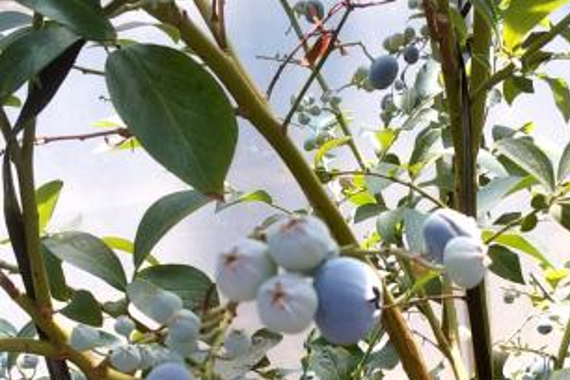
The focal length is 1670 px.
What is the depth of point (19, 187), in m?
0.429
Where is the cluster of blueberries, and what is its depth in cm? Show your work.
Pixel: (285, 310)
Opposite edges: (122, 369), (475, 224)
Span in pixels = sqrt((475 - 122)^2 + (369 - 224)^2) = 382 px
Real span: about 7.4 cm
Distance from the camera = focal length * real span / span in pixels = 1670 * 7.4 / 382 = 32.4 cm
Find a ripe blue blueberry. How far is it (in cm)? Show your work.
Pixel: (347, 300)
Opposite edges: (347, 257), (347, 343)
Span in pixels = 343 - 257 = 86 px
Real span: about 1.6 cm
Distance from the camera = focal length * real span / span in pixels = 1670 * 1.6 / 86 = 31.1 cm
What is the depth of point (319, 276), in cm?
32.4
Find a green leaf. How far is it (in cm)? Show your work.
Pixel: (174, 112)
Opposite edges: (122, 47), (224, 183)
Span in pixels = sqrt((224 - 122)^2 + (183 - 47)^2) = 170 px
Real span: about 3.8 cm
Distance from the camera = focal length * real span / span in pixels = 1670 * 3.8 / 170 = 37.3 cm
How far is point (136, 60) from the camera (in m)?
0.380
